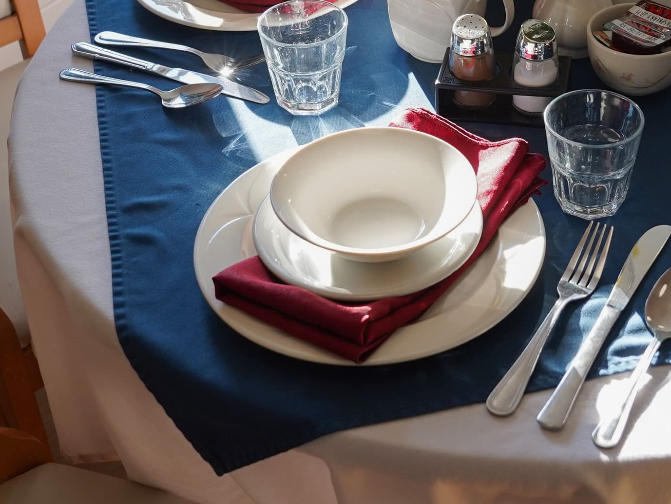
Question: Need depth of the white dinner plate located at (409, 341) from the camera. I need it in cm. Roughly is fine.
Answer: roughly 128 centimetres

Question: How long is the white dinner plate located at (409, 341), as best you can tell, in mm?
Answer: roughly 252 millimetres

